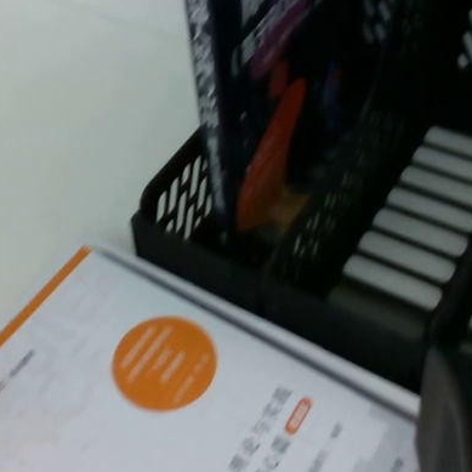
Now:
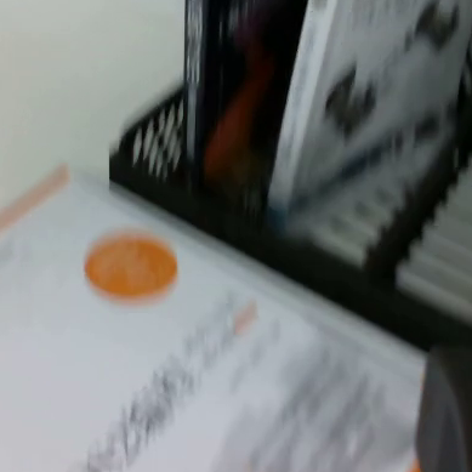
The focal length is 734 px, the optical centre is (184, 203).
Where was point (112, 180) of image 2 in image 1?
[137, 254]
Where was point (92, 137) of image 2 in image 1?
[117, 197]
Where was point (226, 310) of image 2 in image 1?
[275, 411]
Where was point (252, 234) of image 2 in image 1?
[298, 312]
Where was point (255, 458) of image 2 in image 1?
out of view
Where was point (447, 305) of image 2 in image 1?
out of view
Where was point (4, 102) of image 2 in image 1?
[21, 168]
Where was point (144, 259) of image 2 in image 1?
[178, 355]
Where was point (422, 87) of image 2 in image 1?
out of view
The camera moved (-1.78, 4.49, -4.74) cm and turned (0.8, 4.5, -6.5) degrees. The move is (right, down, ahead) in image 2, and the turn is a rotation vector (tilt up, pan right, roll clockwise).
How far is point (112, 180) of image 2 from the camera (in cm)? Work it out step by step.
Match in image 1: (137, 254)
Lens distortion: small
Without the rotation = (137, 254) rotated by (-0.8, -4.5, 6.5) degrees = (73, 256)
Disparity in y = 256 - 180 = 76 px
Pixels from centre = 256 - 203 = 53 px
Depth = (focal length * move down - pixels from centre * move ahead) / disparity = (734 * 4.49 - 53 * (-4.74)) / 76 = (3295.66 - (-251.22)) / 76 = 3546.88 / 76 = 46.7 cm
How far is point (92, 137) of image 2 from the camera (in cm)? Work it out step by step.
Match in image 1: (117, 197)
Lens distortion: small
Without the rotation = (117, 197) rotated by (-0.8, -4.5, 6.5) degrees = (59, 196)
Disparity in y = 196 - 137 = 59 px
Pixels from centre = 196 - 203 = -7 px
Depth = (focal length * move down - pixels from centre * move ahead) / disparity = (734 * 4.49 - (-7) * (-4.74)) / 59 = (3295.66 - 33.18) / 59 = 3262.48 / 59 = 55.3 cm
